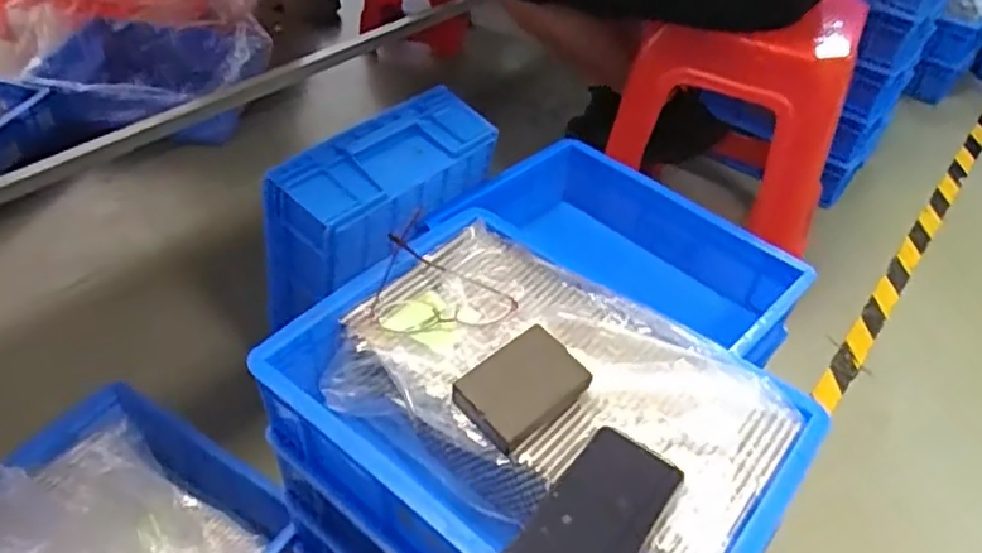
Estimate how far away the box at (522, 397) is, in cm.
61.8
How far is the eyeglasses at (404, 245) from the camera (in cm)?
71.3
